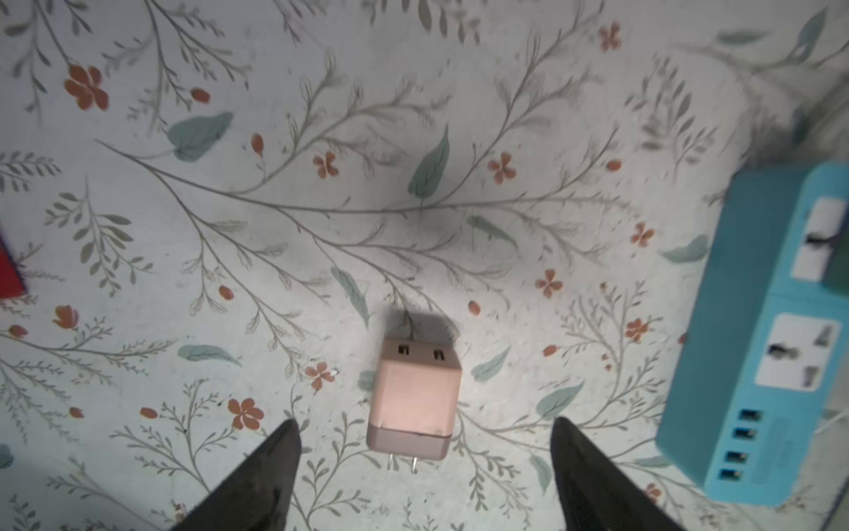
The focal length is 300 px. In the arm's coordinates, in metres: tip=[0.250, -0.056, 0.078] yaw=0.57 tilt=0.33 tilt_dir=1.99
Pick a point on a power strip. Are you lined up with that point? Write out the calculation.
Power strip: at (767, 332)
Spot straight below the gripper: (417, 369)
Error right in the image: about 0.166 m
Error up in the image: about 0.015 m
Image right, in the arm's axes = (cos(yaw), sin(yaw)) = (cos(0.57), sin(0.57)) = (0.842, 0.540)
Image up, in the arm's axes = (-sin(yaw), cos(yaw)) = (-0.540, 0.842)
Move = error right * image right + error up * image up = 0.166 * (0.842, 0.540) + 0.015 * (-0.540, 0.842) = (0.132, 0.102) m
New position = tip + move = (0.250, -0.056) + (0.132, 0.102) = (0.382, 0.046) m
Length of the move = sqrt(0.132^2 + 0.102^2) = 0.167 m
Lined up (within 0.02 m)? 0.167 >= 0.02, so no
